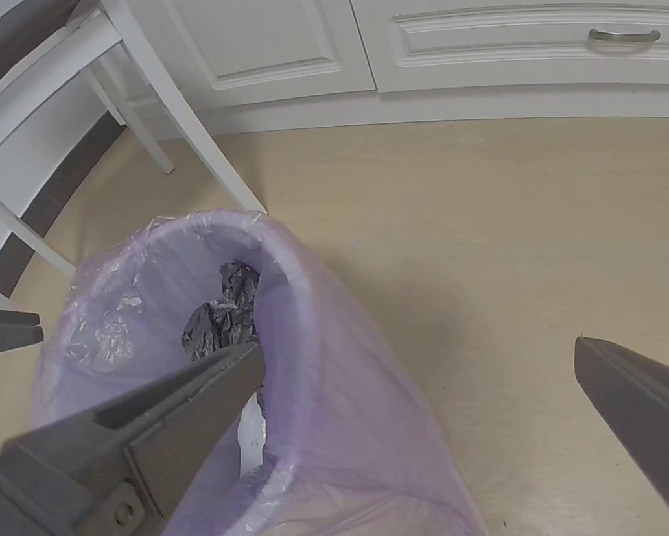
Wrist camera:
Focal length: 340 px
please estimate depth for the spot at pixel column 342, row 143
The spot at pixel column 342, row 143 sits about 617 millimetres away.
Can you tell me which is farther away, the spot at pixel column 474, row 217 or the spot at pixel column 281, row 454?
The spot at pixel column 474, row 217 is the farther one.
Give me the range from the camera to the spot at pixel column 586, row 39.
Estimated at 306 millimetres.
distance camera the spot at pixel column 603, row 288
321 millimetres from the camera.
